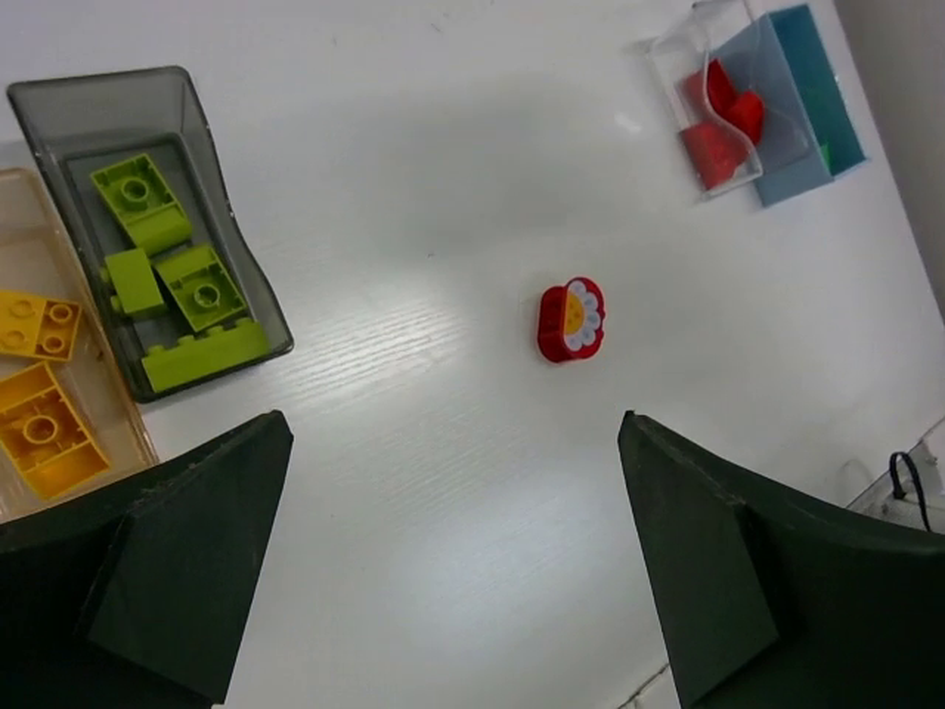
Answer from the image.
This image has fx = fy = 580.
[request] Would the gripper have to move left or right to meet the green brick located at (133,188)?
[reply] Left, as far as I can tell.
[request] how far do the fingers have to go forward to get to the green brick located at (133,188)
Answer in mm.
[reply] 201 millimeters more.
